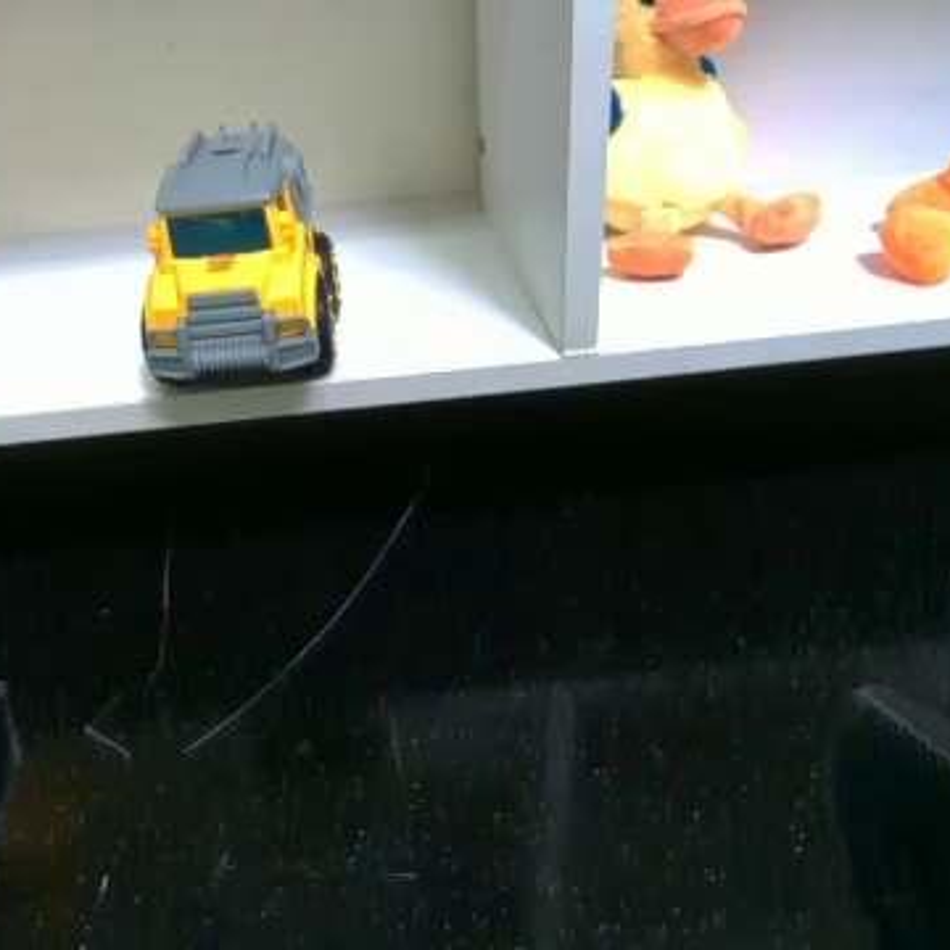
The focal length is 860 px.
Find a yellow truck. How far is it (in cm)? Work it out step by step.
Pixel: (241, 265)
Edges: (233, 134), (243, 381)
Size in the image = √((243 − 233)² + (381 − 134)²) = 247 px
Physical size ≈ 7.8 cm
Depth = focal length × physical size / size in the image = 860 × 7.8 / 247 = 27.2 cm
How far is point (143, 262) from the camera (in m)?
0.406
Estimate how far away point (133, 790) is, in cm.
27.7
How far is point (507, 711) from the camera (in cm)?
29.2
